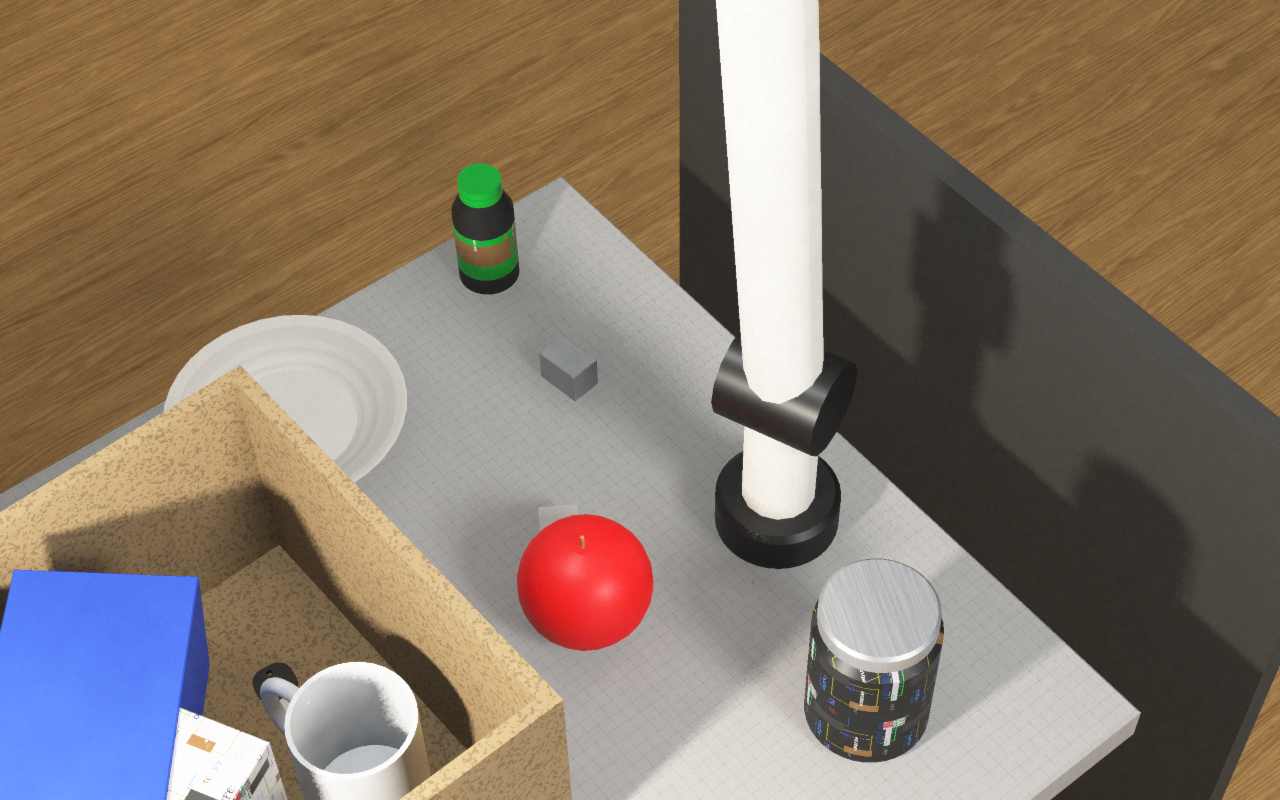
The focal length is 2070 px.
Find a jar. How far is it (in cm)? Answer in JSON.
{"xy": [873, 660], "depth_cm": 115.1}
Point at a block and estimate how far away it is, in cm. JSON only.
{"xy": [568, 368], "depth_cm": 140.1}
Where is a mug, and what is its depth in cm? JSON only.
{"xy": [351, 732], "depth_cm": 123.0}
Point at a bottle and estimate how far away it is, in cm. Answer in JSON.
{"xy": [484, 231], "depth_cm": 142.7}
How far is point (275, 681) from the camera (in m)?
1.19
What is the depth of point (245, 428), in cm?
124.5
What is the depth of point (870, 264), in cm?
149.7
